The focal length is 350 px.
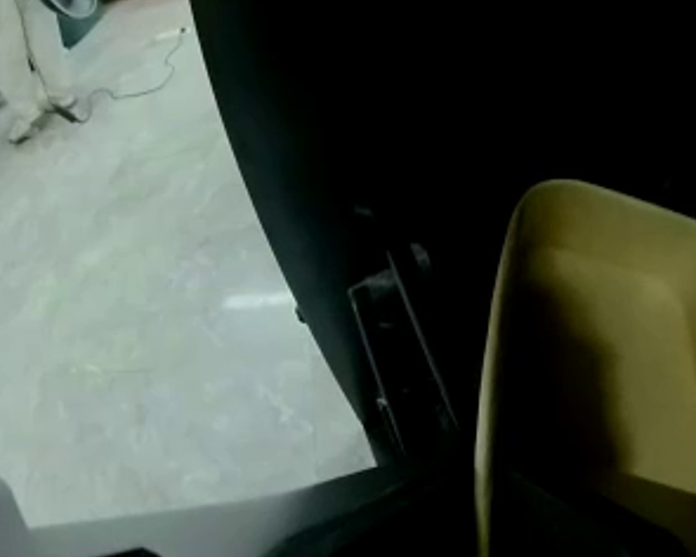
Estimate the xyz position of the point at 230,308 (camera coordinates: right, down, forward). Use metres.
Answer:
(-0.308, 0.075, 0.976)

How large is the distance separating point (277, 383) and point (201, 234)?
0.527m

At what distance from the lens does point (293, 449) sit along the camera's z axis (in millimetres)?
766

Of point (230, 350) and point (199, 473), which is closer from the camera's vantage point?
point (199, 473)

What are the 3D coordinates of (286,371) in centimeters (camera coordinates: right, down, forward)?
(-14.9, 21.6, 86.7)

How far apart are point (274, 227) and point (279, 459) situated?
70.9 cm

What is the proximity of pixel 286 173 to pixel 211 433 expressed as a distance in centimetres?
81.3

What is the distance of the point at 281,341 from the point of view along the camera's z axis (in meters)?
0.908

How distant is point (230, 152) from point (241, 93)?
1.292 metres

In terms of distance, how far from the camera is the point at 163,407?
0.863 m

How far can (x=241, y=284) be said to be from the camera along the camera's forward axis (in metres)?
1.009

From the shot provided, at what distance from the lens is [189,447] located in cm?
80.6

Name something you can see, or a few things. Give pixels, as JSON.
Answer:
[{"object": "yellow container", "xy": [638, 362]}]

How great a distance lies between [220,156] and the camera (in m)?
1.300

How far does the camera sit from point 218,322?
960 mm

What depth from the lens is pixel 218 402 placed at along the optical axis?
2.794ft

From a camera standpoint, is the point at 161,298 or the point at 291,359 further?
the point at 161,298
